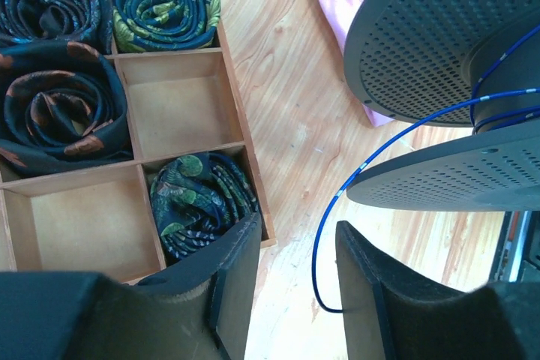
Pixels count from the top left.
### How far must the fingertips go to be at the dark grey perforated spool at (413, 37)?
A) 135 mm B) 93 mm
B

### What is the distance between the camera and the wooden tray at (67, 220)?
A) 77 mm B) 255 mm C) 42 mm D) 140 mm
B

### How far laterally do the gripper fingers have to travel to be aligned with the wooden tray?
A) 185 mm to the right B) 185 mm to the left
B

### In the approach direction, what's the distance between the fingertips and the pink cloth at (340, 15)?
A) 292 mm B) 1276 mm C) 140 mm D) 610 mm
A

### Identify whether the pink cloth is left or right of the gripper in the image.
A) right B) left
A

